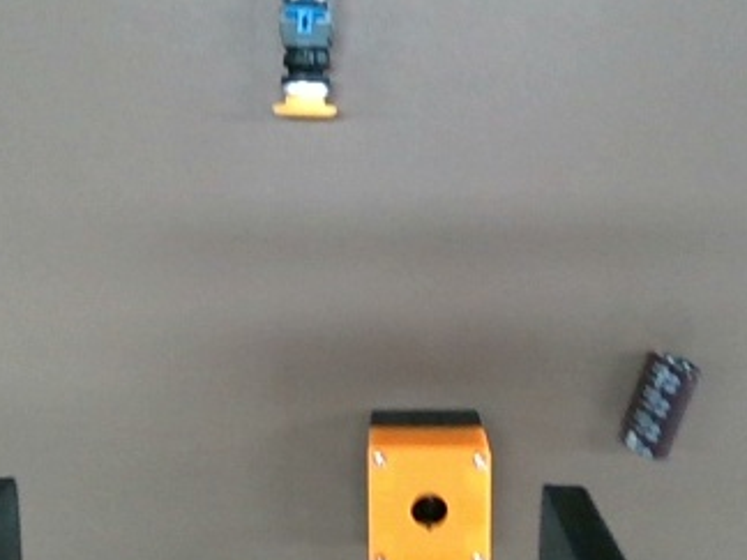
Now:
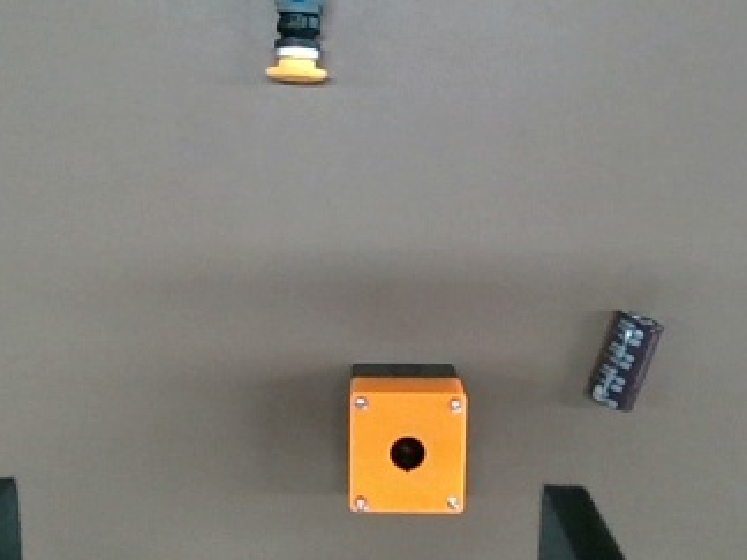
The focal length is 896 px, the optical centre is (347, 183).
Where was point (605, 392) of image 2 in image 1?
[638, 440]
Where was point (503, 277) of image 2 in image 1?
[529, 318]
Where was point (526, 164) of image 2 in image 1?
[552, 199]
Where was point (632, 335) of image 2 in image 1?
[667, 380]
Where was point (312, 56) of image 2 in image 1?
[320, 92]
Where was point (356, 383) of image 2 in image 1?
[374, 435]
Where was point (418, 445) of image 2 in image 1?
[440, 503]
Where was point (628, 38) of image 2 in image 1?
[659, 63]
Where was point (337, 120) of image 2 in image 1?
[350, 157]
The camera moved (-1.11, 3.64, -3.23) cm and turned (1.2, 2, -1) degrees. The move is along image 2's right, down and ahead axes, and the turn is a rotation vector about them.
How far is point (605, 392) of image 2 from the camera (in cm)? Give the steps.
Same point in image 1: (638, 440)
Lens distortion: small
Without the rotation = (638, 440) rotated by (-1.2, -2, 1) degrees = (601, 462)
Parallax in y = 462 − 392 = 70 px
Pixels from centre = 462 − 183 = 279 px
Depth = (focal length × move down − pixels from centre × move ahead) / parallax = (896 × 3.64 − 279 × (-3.23)) / 70 = (3261.44 − (-901.17)) / 70 = 4162.61 / 70 = 59.5 cm
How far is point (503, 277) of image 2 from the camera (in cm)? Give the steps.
Same point in image 1: (529, 318)
Lens distortion: small
Without the rotation = (529, 318) rotated by (-1.2, -2, 1) degrees = (495, 339)
Parallax in y = 339 − 277 = 62 px
Pixels from centre = 339 − 183 = 156 px
Depth = (focal length × move down − pixels from centre × move ahead) / parallax = (896 × 3.64 − 156 × (-3.23)) / 62 = (3261.44 − (-503.88)) / 62 = 3765.32 / 62 = 60.7 cm
